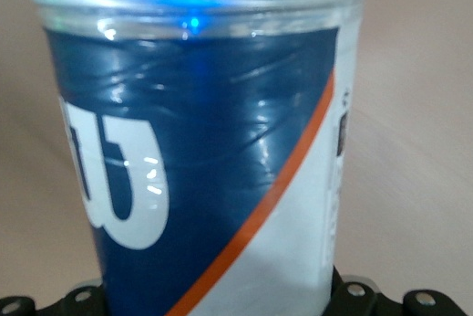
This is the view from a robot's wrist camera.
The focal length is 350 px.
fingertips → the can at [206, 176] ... 7.9cm
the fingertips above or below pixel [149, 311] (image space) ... above
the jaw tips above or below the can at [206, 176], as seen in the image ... below
